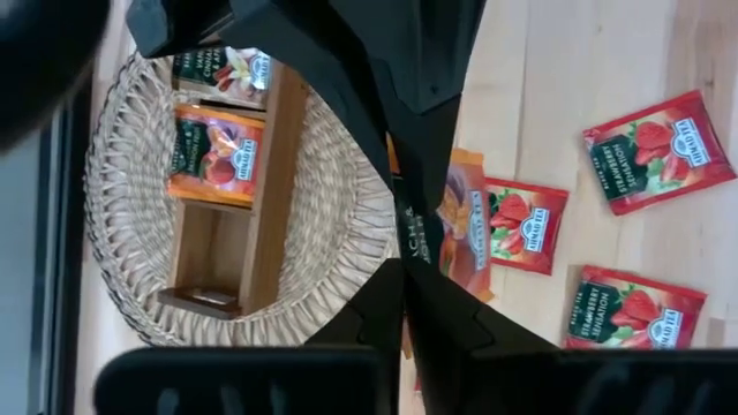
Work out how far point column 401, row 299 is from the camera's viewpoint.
0.080 metres
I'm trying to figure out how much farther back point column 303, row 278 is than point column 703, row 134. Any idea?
0.086 metres
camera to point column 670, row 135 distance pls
0.253 metres
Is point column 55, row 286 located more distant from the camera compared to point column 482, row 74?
Yes
